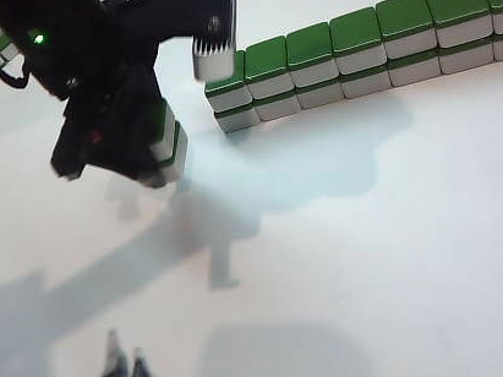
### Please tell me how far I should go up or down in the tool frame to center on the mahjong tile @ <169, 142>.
Down: 11.1cm.

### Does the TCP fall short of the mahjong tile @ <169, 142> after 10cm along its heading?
Yep.

